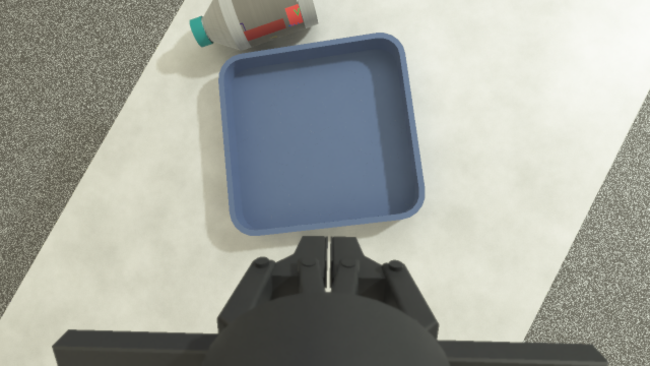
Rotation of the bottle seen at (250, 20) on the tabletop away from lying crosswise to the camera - 17 degrees
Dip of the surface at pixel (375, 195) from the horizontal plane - 0 degrees
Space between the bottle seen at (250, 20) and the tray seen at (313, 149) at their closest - 0.6 cm
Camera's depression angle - 82 degrees
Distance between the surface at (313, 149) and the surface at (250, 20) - 14.9 cm
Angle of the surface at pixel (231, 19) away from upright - 58 degrees
